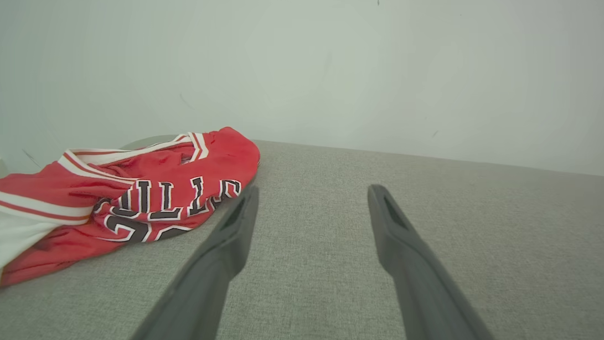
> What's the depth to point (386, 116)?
60.4 cm
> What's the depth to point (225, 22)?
55.0 cm
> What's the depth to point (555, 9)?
49.3 cm
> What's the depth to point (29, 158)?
71.5 cm
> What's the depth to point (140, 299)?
19.8 cm
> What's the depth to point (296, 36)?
55.2 cm
